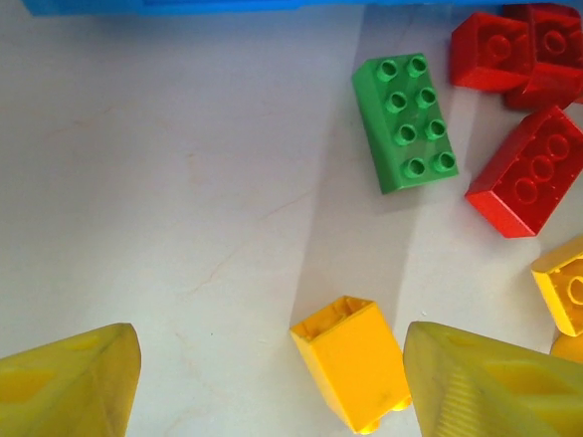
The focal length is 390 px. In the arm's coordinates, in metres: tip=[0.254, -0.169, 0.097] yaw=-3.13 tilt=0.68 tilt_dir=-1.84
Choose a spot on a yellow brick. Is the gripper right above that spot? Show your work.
Yellow brick: pixel (352, 356)
Going straight down, the gripper lands at: (230, 313)
Error right in the image ≈ 0.043 m
Error up in the image ≈ -0.014 m
Image right, in the arm's axes = (cos(yaw), sin(yaw)) = (cos(-3.13), sin(-3.13)) = (-1.000, -0.012)
Image up, in the arm's axes = (-sin(yaw), cos(yaw)) = (0.012, -1.000)
Move = error right × image right + error up × image up = 0.043 × (-1.000, -0.012) + (-0.014) × (0.012, -1.000) = (-0.043, 0.013) m
Target = tip + move = (0.254, -0.169) + (-0.043, 0.013) = (0.211, -0.156) m
Distance to move = √((-0.043)² + 0.013²) = 0.045 m
Lined up (within 0.02 m)? 0.045 ≥ 0.02, so no
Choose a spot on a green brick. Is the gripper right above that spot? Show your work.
Green brick: pixel (406, 123)
Going straight down, the gripper lands at: (230, 313)
Error right in the image ≈ 0.079 m
Error up in the image ≈ 0.084 m
Image right, in the arm's axes = (cos(yaw), sin(yaw)) = (cos(-3.13), sin(-3.13)) = (-1.000, -0.012)
Image up, in the arm's axes = (-sin(yaw), cos(yaw)) = (0.012, -1.000)
Move = error right × image right + error up × image up = 0.079 × (-1.000, -0.012) + 0.084 × (0.012, -1.000) = (-0.078, -0.085) m
Target = tip + move = (0.254, -0.169) + (-0.078, -0.085) = (0.176, -0.254) m
Distance to move = √((-0.078)² + (-0.085)²) = 0.115 m
Lined up (within 0.02 m)? 0.115 ≥ 0.02, so no
